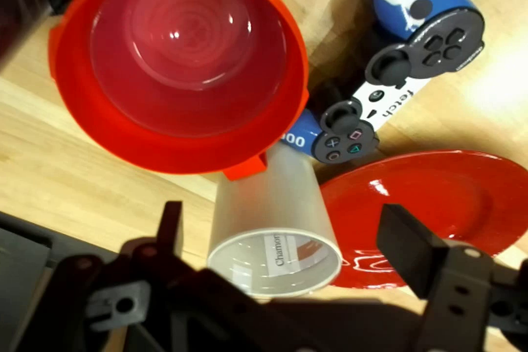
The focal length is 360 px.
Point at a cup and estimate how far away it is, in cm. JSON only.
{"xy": [275, 253], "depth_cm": 32.1}
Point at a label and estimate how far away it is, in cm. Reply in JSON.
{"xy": [294, 252], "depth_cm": 31.3}
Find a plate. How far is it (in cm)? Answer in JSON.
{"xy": [459, 188], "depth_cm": 36.3}
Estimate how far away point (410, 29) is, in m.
0.207
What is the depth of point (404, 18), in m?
0.205
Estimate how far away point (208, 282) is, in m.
0.092
